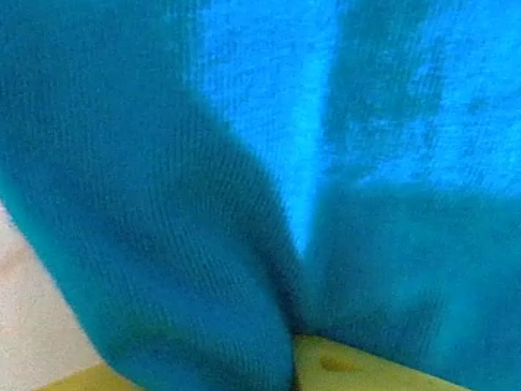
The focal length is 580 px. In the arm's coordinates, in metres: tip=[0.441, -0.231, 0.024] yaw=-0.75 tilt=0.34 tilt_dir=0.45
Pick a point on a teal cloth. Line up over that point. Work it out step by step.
Teal cloth: at (343, 71)
Going straight down, the gripper lands at: (244, 364)
Error right in the image ≈ 0.015 m
Error up in the image ≈ 0.047 m
Image right, in the arm's axes = (cos(yaw), sin(yaw)) = (cos(-0.75), sin(-0.75)) = (0.732, -0.682)
Image up, in the arm's axes = (-sin(yaw), cos(yaw)) = (0.682, 0.732)
Move = error right * image right + error up * image up = 0.015 * (0.732, -0.682) + 0.047 * (0.682, 0.732) = (0.043, 0.024) m
Goal = tip + move = (0.441, -0.231) + (0.043, 0.024) = (0.484, -0.207) m
Distance to move = sqrt(0.043^2 + 0.024^2) = 0.049 m
Lined up before moving (within 0.02 m)? 0.049 >= 0.02, so no
